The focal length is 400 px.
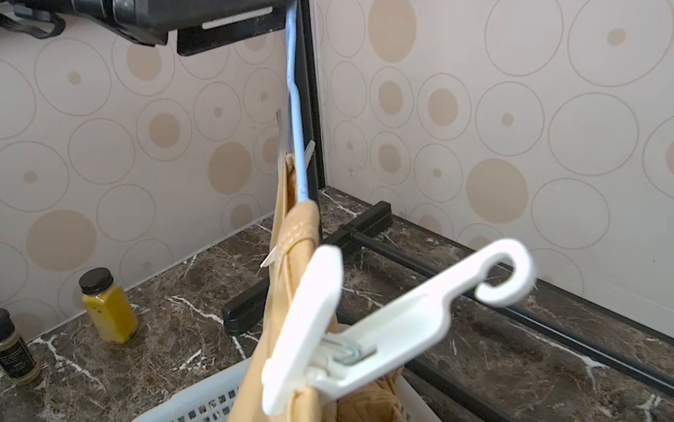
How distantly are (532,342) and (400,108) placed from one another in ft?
1.421

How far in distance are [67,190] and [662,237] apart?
0.868 m

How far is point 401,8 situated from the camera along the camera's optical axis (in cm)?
69.6

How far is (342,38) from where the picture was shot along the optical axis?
81.3 cm

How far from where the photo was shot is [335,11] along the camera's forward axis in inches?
31.36

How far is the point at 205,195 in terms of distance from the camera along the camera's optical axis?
819 mm

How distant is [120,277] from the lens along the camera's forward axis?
2.413ft

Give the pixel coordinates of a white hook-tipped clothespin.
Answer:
(358, 338)

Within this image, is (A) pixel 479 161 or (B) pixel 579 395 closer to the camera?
(B) pixel 579 395

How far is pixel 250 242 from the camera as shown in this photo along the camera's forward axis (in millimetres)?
784

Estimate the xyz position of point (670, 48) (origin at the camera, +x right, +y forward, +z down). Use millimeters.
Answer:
(362, 480, -162)

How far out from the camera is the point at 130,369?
0.535 m

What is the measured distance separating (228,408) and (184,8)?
1.149ft

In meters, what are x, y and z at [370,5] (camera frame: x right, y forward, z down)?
(0.054, 0.738, -0.331)

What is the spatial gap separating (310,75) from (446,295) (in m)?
0.878

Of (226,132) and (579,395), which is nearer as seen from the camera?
(579,395)

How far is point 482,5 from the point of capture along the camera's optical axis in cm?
60.4

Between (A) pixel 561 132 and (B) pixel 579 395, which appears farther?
(A) pixel 561 132
